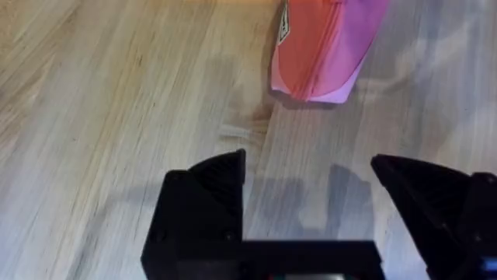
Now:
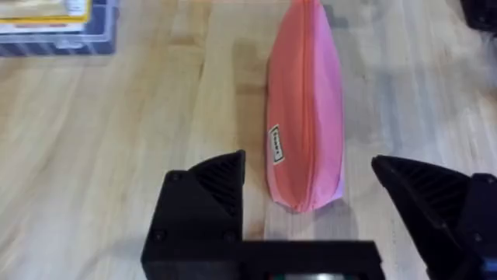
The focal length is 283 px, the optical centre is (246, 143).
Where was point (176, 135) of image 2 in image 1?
[199, 12]
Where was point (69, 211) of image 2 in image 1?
[90, 65]
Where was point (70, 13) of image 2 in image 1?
out of view
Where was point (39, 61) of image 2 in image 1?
out of view
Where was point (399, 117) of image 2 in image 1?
[438, 31]
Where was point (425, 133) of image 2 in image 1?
[463, 51]
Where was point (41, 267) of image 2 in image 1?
[62, 110]
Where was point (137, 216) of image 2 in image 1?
[152, 81]
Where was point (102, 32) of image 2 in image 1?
out of view
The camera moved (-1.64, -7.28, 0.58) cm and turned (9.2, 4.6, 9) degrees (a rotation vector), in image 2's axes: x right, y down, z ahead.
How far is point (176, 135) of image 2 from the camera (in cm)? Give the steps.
Same point in image 1: (199, 12)
Lens distortion: small
With the camera's turn undone = (199, 12) rotated by (-9.2, -4.6, -9) degrees = (163, 72)
Parallax in y = 72 - 135 = -63 px
Pixels from centre = 72 - 143 = -71 px
Depth = (focal length * move down - pixels from centre * move ahead) / parallax = (283 * (-7.28) - (-71) * 0.58) / (-63) = (-2060.24 - (-41.18)) / (-63) = -2019.06 / (-63) = 32.0 cm
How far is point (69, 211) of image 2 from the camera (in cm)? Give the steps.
Same point in image 1: (90, 65)
Lens distortion: small
With the camera's turn undone = (90, 65) rotated by (-9.2, -4.6, -9) degrees = (56, 137)
Parallax in y = 137 - 211 = -74 px
Pixels from centre = 137 - 143 = -6 px
Depth = (focal length * move down - pixels from centre * move ahead) / parallax = (283 * (-7.28) - (-6) * 0.58) / (-74) = (-2060.24 - (-3.48)) / (-74) = -2056.76 / (-74) = 27.8 cm
